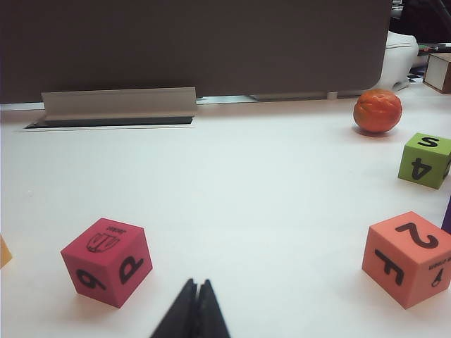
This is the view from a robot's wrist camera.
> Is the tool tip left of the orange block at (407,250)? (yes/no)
yes
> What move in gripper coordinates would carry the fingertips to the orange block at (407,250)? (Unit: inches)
right by 5.7 / down by 4.1 / forward by 4.8
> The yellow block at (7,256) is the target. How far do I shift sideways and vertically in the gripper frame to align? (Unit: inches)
left by 9.0 / down by 6.9
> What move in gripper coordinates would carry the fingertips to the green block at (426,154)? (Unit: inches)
right by 9.8 / down by 4.5 / forward by 11.6
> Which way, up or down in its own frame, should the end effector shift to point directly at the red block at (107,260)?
down
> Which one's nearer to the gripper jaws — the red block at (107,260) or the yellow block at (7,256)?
red block
